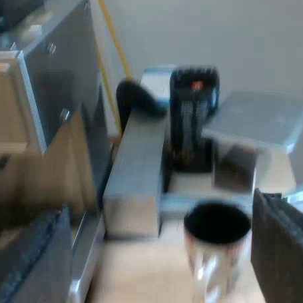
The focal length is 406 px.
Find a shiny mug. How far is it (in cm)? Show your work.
Position in the image: (217, 250)
Edge pixels: (186, 251), (241, 251)
Size in pixels = 241 - 186 = 55 px
True size ~ 6.5 cm
Distance = focal length * true size / size in pixels = 406 * 6.5 / 55 = 48.0 cm
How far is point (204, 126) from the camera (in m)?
0.63
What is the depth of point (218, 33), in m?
1.17
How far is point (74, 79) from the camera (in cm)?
49.2
